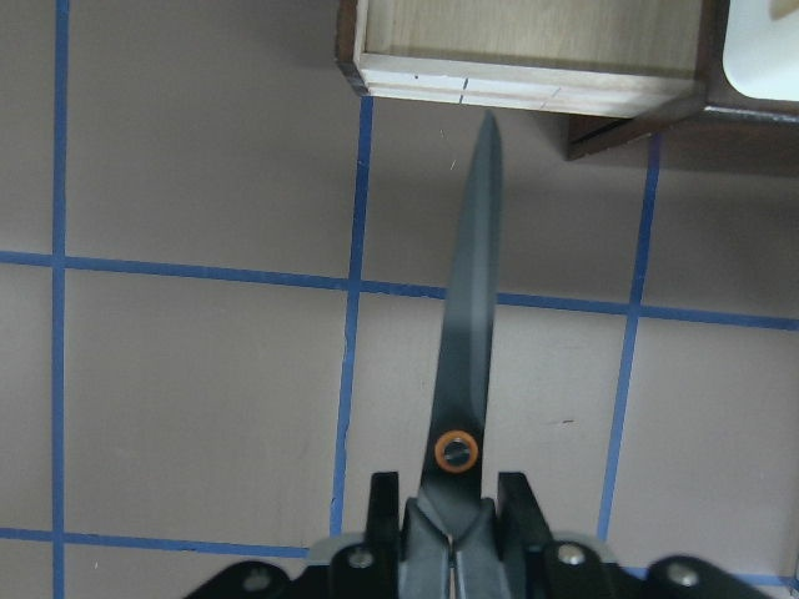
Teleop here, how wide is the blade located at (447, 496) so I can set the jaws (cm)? about 1.2 centimetres
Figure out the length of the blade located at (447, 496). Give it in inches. about 3.7 inches
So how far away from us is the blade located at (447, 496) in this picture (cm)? about 14.2 centimetres
